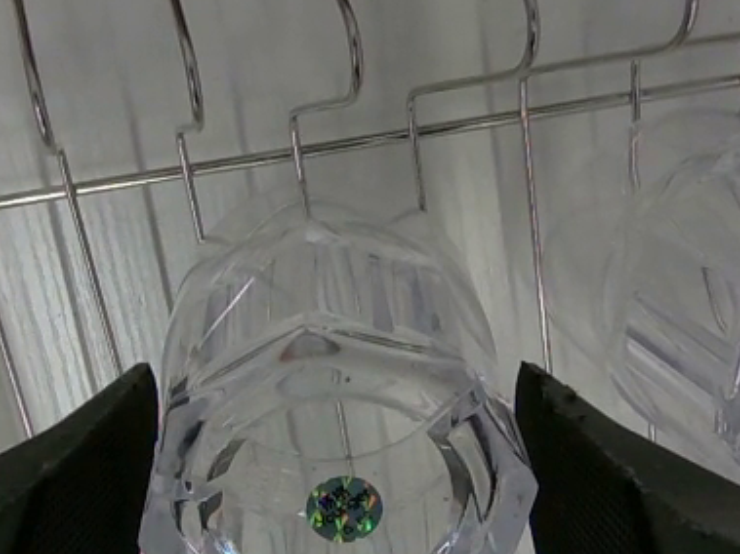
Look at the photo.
Question: Estimate the camera's range to the spot at (x=668, y=18).
Answer: From the look of it, the spot at (x=668, y=18) is 223 millimetres from the camera.

Question: What's the z-distance of the spot at (x=254, y=463) from the camera?
Answer: From the lens, the spot at (x=254, y=463) is about 129 millimetres away.

Question: Find the depth of the spot at (x=127, y=295).
Answer: Measured from the camera, the spot at (x=127, y=295) is 233 millimetres away.

Question: Work out how far the spot at (x=286, y=459) is from the camera's viewpoint.
Answer: Measured from the camera, the spot at (x=286, y=459) is 130 millimetres away.

Question: Say which is more distant from the camera: the spot at (x=18, y=377) or the spot at (x=729, y=461).
Answer: Between the spot at (x=18, y=377) and the spot at (x=729, y=461), the greater distance from the camera belongs to the spot at (x=18, y=377).

Question: How far is the spot at (x=590, y=420) from me, looking through this camera?
Answer: In camera coordinates, the spot at (x=590, y=420) has a depth of 114 millimetres.

